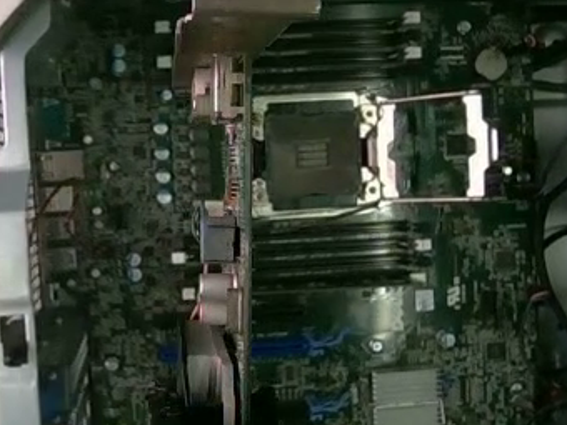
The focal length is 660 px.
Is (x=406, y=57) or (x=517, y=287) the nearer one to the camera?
(x=406, y=57)

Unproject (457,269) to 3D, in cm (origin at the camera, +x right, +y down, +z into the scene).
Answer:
(10.8, 3.6, 43.3)

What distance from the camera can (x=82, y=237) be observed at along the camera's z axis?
38.0 centimetres

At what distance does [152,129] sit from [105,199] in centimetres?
5.1

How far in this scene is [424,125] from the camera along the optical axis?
16.65 inches

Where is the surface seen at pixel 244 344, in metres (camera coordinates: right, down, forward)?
(-0.009, 0.028, 0.142)

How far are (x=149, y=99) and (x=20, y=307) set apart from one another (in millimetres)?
184

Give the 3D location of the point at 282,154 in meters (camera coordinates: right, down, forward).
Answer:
(-0.002, -0.035, 0.404)

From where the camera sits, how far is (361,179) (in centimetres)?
41.3

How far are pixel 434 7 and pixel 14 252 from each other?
30.0 cm

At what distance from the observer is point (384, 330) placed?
0.425 metres

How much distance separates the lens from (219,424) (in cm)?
13.4

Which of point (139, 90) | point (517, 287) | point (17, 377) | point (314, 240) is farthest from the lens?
point (517, 287)

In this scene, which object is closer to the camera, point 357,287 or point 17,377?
point 17,377

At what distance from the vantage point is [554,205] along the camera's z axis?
1.486 feet

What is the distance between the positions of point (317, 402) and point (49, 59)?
25.6 centimetres

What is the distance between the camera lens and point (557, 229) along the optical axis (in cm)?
45.5

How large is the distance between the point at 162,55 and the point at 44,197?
10.9 cm

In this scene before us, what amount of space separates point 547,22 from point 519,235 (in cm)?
13.9

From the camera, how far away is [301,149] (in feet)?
1.332

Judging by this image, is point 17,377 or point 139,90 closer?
point 17,377

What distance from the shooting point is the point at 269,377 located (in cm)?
41.2

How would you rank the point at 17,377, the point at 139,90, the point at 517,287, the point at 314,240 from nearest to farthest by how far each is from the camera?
1. the point at 17,377
2. the point at 139,90
3. the point at 314,240
4. the point at 517,287
